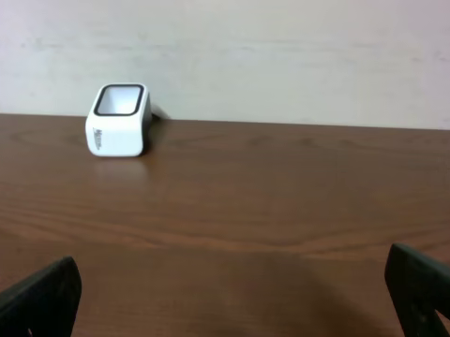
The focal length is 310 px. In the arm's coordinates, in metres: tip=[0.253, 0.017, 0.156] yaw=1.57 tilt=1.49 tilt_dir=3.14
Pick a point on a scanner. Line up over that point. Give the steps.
Scanner: at (120, 120)
Going straight down, the gripper lands: below the picture
Offset right in the picture ≈ -0.158 m
Offset up in the picture ≈ 0.369 m
Picture right, in the arm's axes = (cos(yaw), sin(yaw)) = (cos(1.57), sin(1.57)) = (0.001, 1.000)
Picture up, in the arm's axes = (-sin(yaw), cos(yaw)) = (-1.000, 0.001)
Move = offset right × picture right + offset up × picture up = -0.158 × (0.001, 1.000) + 0.369 × (-1.000, 0.001) = (-0.369, -0.158) m
Goal = tip + move = (0.253, 0.017) + (-0.369, -0.158) = (-0.116, -0.141) m
Distance to move = √((-0.369)² + (-0.158)²) = 0.401 m
Lined up to begin with (within 0.02 m)? 0.401 ≥ 0.02, so no
